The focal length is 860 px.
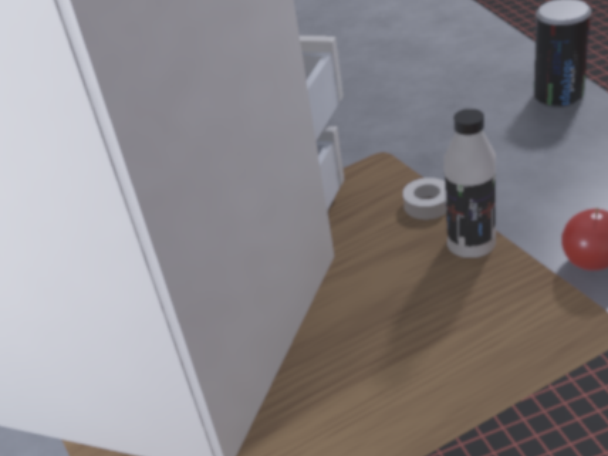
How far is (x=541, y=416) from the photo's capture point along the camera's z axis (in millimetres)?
1645

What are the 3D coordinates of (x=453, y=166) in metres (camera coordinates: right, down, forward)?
(0.152, -0.062, 0.883)

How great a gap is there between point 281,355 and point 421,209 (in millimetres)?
262

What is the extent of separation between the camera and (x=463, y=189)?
2.923ft

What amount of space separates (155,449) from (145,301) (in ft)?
0.650

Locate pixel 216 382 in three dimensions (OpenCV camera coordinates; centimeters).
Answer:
(-7.4, 13.1, 71.9)

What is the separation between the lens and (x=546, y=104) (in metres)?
1.160

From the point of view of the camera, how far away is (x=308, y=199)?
0.886 meters

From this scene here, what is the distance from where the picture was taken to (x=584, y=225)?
0.870 m

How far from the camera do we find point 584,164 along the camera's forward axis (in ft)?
3.444

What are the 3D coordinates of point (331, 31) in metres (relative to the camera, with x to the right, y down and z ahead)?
(0.045, -0.320, 1.444)

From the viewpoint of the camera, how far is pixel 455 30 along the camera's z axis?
1.381 meters

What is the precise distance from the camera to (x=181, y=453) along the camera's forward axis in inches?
29.92

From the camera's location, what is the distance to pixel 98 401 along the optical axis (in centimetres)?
75.1

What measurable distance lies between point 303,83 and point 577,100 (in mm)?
478
